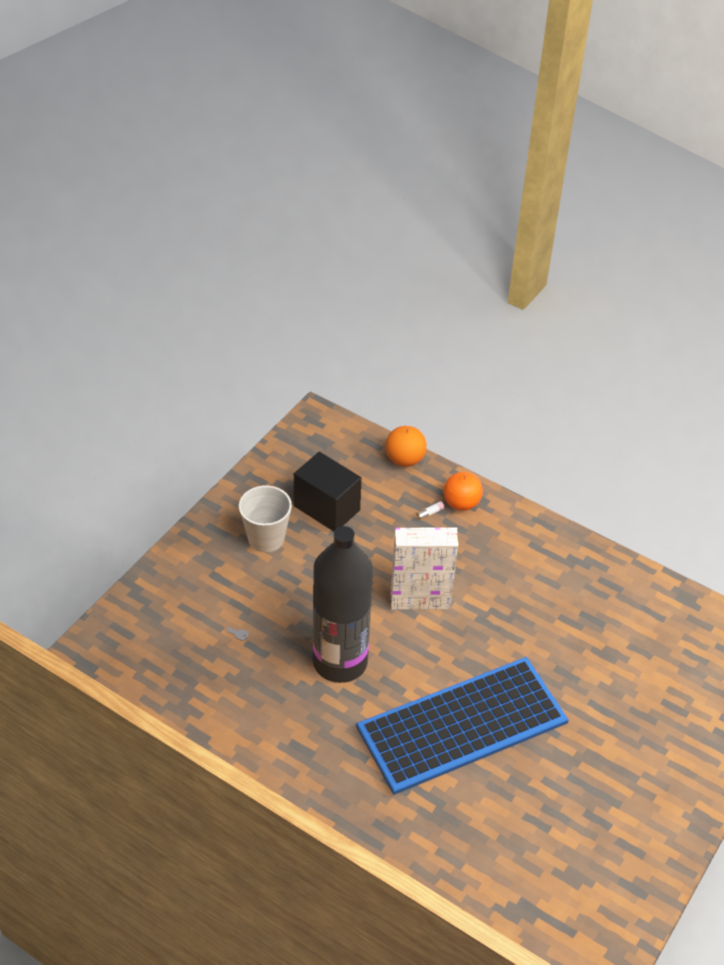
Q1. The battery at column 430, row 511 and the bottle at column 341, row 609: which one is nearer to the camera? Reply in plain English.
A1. That would be the bottle.

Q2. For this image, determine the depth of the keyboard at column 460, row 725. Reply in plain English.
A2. About 7.1 feet.

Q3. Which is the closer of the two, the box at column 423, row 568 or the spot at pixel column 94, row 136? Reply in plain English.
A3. The box at column 423, row 568, it seems.

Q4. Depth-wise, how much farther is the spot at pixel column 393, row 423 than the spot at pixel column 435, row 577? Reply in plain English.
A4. Roughly 4.1 feet.

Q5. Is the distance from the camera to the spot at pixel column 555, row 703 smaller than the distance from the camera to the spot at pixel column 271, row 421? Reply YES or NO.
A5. YES.

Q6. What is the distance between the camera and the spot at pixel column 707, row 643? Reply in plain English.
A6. 7.6 feet.

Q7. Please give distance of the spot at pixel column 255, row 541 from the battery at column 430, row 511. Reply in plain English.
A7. I'd say 1.0 feet.

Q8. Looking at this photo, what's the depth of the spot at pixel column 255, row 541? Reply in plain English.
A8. About 7.8 feet.

